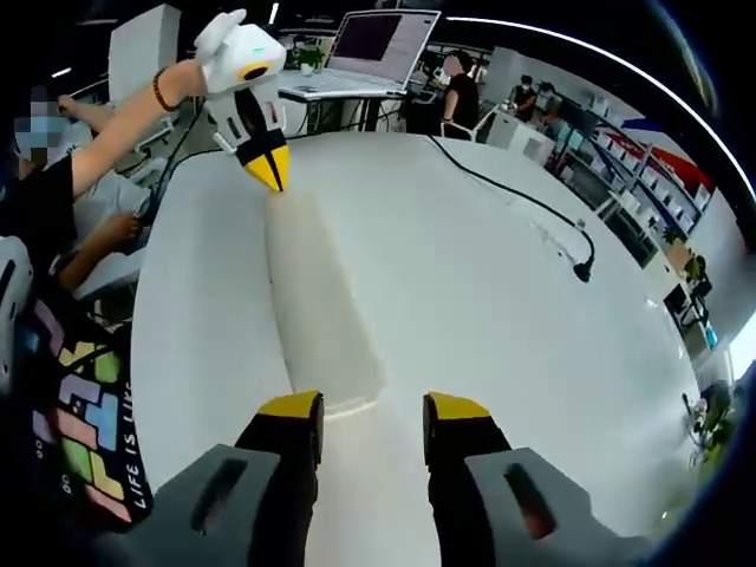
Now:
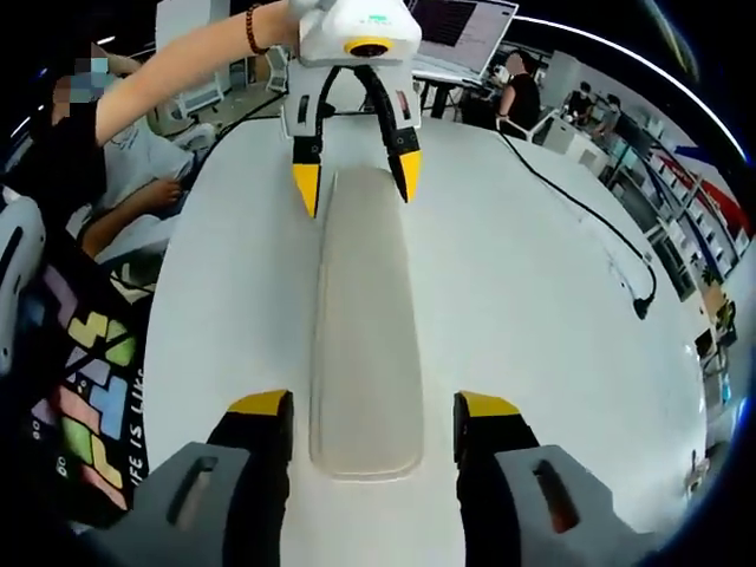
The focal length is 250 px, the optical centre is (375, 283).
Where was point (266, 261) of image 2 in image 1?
[222, 276]
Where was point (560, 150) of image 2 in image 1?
[503, 143]
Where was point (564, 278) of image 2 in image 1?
[491, 256]
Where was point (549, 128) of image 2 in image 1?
[492, 123]
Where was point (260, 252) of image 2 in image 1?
[217, 269]
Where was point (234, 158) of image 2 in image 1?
[188, 192]
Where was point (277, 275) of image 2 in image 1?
[232, 286]
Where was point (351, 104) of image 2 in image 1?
[294, 124]
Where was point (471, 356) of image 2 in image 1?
[400, 330]
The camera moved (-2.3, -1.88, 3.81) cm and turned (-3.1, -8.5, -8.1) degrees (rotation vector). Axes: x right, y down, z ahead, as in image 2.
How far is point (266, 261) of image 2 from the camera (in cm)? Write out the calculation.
In image 1: (222, 276)
Lens distortion: too large to triangulate
Depth ≈ 18.5 cm
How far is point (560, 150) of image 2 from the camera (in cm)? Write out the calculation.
In image 1: (503, 143)
Lens distortion: too large to triangulate
Depth ≈ 200.8 cm
